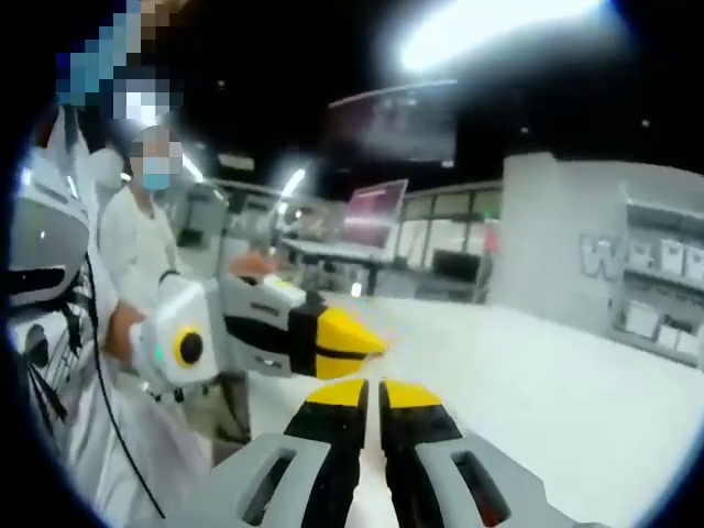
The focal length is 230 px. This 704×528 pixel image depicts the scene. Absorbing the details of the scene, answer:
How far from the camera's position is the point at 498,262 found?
279.7 cm

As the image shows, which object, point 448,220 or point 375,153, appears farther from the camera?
point 448,220

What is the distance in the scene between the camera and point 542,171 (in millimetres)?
2327

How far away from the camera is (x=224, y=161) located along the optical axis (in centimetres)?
351.5

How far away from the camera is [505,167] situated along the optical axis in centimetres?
274.2

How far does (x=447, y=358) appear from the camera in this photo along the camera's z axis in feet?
1.155

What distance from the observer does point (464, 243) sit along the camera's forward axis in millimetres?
3994

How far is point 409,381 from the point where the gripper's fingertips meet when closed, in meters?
0.166

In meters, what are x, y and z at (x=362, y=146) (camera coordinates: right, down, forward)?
(-0.013, -0.455, 0.760)

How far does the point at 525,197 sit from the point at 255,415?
351.0 centimetres

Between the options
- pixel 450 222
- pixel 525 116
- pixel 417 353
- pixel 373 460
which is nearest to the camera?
pixel 373 460

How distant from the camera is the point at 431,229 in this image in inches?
178.34

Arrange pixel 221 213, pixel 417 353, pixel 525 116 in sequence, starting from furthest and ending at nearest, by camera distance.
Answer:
pixel 221 213, pixel 525 116, pixel 417 353

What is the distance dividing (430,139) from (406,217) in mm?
4506

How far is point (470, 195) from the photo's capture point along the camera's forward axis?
12.874ft

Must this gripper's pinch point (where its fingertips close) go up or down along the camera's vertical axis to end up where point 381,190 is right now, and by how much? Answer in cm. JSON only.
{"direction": "up", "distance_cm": 34.3}

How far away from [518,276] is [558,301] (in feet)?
2.184

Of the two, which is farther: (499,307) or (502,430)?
(499,307)

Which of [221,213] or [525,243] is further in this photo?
[221,213]

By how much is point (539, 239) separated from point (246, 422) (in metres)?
3.337

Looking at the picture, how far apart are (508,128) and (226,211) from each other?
4.704m

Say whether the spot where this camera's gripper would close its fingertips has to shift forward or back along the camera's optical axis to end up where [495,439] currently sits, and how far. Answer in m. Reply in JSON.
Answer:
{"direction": "forward", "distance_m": 0.027}

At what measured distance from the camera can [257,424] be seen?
0.143 meters

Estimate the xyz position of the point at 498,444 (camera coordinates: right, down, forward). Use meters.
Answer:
(0.124, 0.162, 0.146)

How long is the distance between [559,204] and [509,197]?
75.9cm

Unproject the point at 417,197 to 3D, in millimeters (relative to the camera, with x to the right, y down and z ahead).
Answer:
(1118, -1624, 4810)

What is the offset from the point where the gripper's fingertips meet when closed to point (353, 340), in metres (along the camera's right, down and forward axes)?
(-0.019, -0.015, 0.006)
